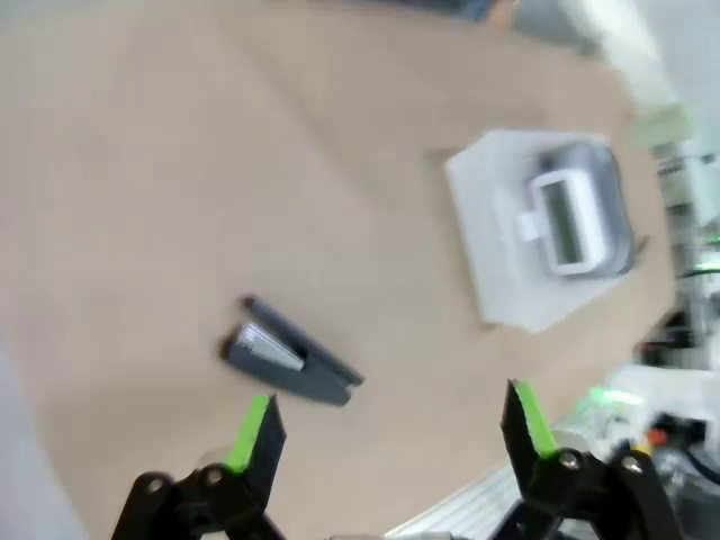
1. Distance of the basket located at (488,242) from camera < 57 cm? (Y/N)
Y
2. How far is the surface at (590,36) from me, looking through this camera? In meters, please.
0.947 m
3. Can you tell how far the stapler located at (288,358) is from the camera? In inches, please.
12.5 in
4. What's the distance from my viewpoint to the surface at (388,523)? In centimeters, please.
38.8 cm
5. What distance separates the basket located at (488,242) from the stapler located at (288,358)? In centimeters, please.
24.2 cm
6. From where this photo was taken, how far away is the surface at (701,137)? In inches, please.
63.2 in
